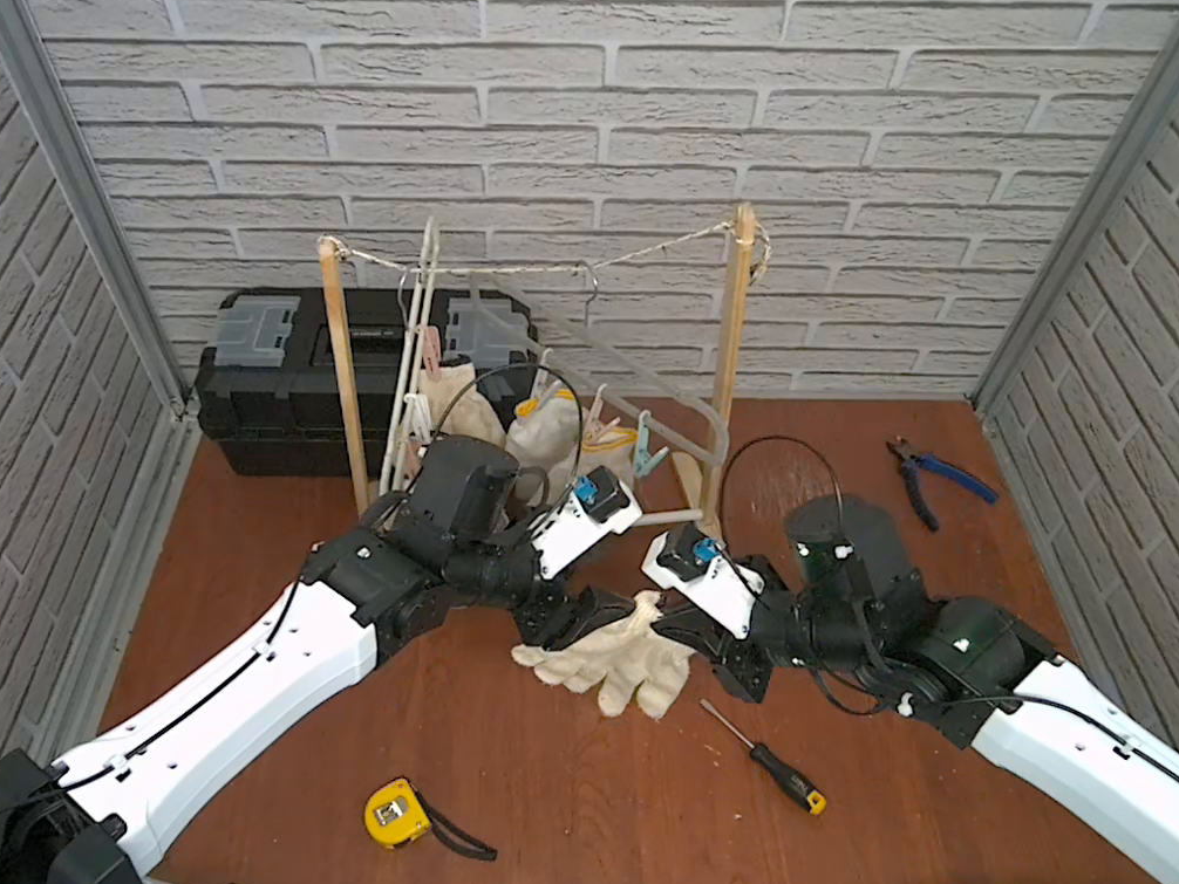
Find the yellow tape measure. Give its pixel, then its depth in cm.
(396, 811), 83.2 cm
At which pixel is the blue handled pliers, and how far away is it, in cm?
(913, 463), 114.7 cm
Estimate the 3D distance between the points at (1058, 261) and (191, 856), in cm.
120.3
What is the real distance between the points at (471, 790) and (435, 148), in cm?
71.6
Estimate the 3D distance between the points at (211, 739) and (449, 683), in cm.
50.9
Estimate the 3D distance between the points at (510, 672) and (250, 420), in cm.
43.8
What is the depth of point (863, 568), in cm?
54.1
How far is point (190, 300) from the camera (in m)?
1.15
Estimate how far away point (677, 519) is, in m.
1.10
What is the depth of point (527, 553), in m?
0.66
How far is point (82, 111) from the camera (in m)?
0.95
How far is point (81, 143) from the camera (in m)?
0.97
